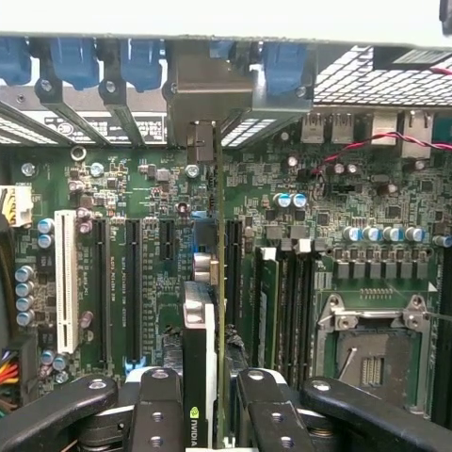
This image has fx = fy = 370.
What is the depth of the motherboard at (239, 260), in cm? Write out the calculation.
Actual size ~ 27.1 cm
Edge pixels: (17, 248), (439, 272)
Size in the image = sqrt((439 - 17)**2 + (272 - 248)**2) = 423 px
Distance = focal length * actual size / size in the image = 370 * 27.1 / 423 = 23.7 cm
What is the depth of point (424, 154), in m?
0.203
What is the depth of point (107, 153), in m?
0.226
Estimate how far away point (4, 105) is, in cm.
12.5
